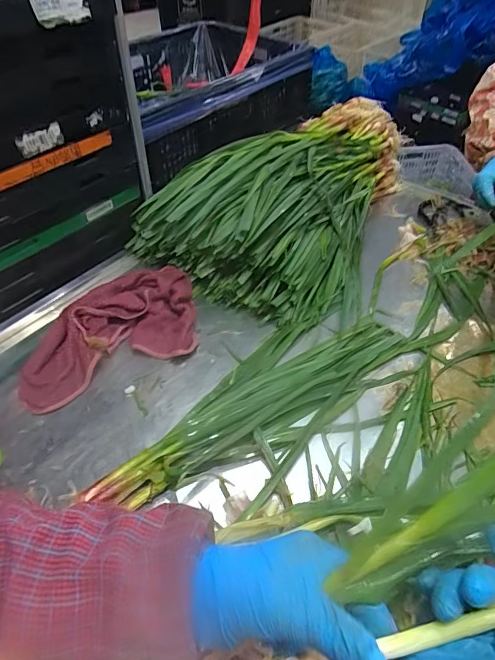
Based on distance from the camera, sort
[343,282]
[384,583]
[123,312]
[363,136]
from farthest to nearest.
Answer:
[363,136] → [343,282] → [123,312] → [384,583]

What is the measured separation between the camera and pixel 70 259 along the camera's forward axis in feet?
2.699

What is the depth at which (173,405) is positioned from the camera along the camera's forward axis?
25.84 inches

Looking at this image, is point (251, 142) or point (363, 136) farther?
point (363, 136)

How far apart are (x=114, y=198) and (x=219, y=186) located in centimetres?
20.1

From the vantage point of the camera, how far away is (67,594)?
271 mm

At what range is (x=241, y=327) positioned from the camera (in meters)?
0.774

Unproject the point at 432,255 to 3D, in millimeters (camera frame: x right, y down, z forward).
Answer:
(378, -153, 903)

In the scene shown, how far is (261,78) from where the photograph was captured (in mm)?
1031

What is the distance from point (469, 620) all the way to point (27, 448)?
56.3cm

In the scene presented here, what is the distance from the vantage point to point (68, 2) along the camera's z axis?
57.2 centimetres

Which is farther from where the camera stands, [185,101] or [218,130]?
[218,130]

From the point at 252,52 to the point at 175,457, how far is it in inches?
45.99

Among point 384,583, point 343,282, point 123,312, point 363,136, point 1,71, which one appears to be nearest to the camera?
point 384,583

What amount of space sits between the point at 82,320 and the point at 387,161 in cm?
79.2

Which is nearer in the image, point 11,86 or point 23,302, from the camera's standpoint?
point 11,86

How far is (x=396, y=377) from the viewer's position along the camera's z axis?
705mm

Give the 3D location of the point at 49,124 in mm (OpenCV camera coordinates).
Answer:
(-295, -305, 659)

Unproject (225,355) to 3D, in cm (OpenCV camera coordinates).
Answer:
(-3.5, 4.1, 72.5)

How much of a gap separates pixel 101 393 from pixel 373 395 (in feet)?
1.366

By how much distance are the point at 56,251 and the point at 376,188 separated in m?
0.718

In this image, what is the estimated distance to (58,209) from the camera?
756mm

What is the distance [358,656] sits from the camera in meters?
0.242
